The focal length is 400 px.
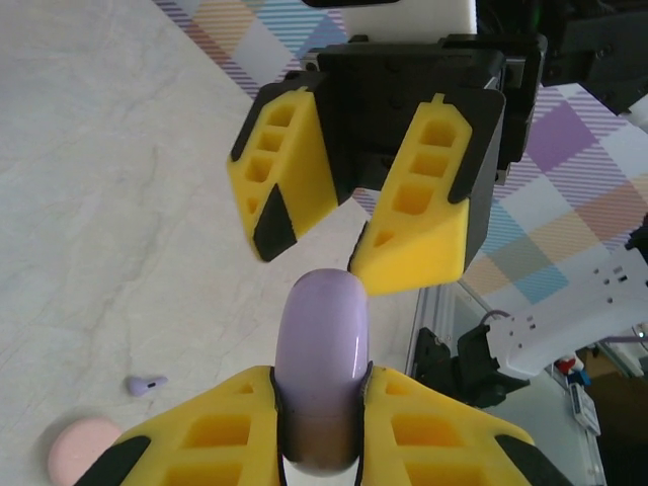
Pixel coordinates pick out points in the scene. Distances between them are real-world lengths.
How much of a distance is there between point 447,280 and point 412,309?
22.23 inches

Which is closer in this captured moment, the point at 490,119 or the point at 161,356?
the point at 490,119

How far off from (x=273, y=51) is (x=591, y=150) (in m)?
0.550

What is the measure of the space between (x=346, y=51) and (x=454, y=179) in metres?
0.076

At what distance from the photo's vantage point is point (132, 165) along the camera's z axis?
45.0 cm

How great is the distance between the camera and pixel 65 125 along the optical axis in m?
0.421

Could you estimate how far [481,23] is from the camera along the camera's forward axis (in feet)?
0.586

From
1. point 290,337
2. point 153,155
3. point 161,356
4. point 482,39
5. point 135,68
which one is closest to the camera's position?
point 290,337

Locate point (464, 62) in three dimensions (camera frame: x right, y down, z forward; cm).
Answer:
(4.8, -5.9, 12.9)

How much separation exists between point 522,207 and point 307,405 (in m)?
0.745

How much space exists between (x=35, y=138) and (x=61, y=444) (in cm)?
29.1

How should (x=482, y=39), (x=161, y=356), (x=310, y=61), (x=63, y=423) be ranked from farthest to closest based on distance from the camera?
(x=161, y=356) → (x=63, y=423) → (x=310, y=61) → (x=482, y=39)

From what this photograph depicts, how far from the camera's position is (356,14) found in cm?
15.8

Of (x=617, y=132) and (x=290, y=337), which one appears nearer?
(x=290, y=337)

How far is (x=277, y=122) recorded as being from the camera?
0.153m

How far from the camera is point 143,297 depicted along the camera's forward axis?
1.263 ft

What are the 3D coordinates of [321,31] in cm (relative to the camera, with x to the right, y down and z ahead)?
(0.5, -34.9, 64.9)

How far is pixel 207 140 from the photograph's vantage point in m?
0.551

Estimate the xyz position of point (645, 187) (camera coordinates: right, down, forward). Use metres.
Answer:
(0.528, -0.091, 0.635)

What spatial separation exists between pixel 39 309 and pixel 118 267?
7.6cm

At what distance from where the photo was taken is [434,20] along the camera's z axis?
0.147m

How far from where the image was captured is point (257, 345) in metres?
0.441

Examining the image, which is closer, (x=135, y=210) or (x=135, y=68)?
(x=135, y=210)
